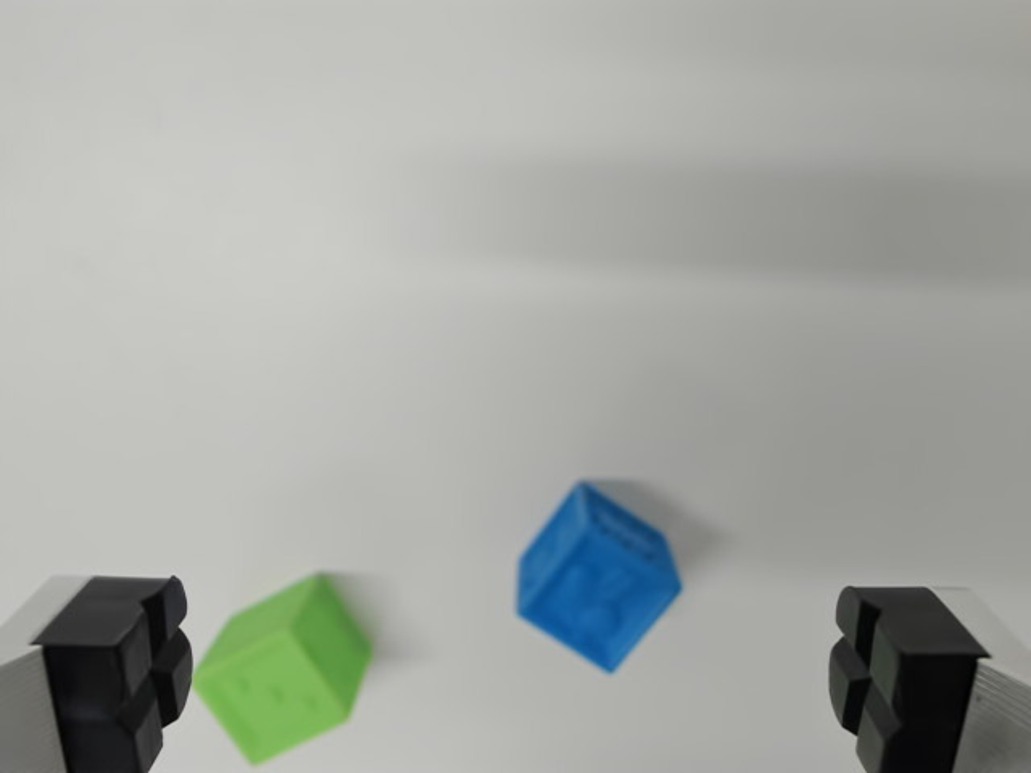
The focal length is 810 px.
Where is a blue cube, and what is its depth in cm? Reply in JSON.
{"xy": [600, 580], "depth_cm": 36.2}
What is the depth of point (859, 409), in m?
0.392
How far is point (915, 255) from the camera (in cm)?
37.3
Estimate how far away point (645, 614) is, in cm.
36.5
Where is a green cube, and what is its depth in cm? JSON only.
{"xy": [277, 677], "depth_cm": 36.9}
